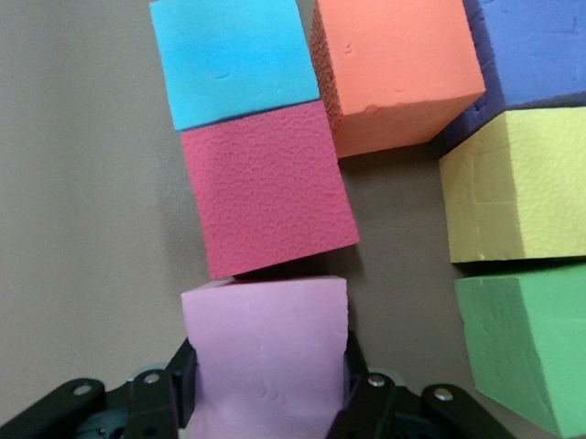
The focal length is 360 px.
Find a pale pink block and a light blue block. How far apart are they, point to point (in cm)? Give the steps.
Pale pink block: pixel (267, 340), depth ≈ 13.1 cm
Light blue block: pixel (236, 61), depth ≈ 14.5 cm
Gap across the image ≈ 11.1 cm
Depth gap = 14.5 - 13.1 = 1.4 cm
Distance = sqrt(gap across the image^2 + depth gap^2) = sqrt(11.1^2 + 1.4^2) = 11.2 cm
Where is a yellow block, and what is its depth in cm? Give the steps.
Pixel: (514, 182)
Opposite edges: (511, 111), (519, 258)
Size in pixels = sqrt((519 - 511)^2 + (258 - 111)^2) = 147 px
Physical size ≈ 5.9 cm
Distance = focal length * physical size / size in pixels = 360 * 5.9 / 147 = 14.4 cm
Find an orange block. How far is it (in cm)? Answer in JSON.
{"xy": [397, 69], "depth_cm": 14.7}
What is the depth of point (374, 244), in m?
0.197
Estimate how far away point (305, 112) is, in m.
0.143
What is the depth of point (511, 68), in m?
0.148
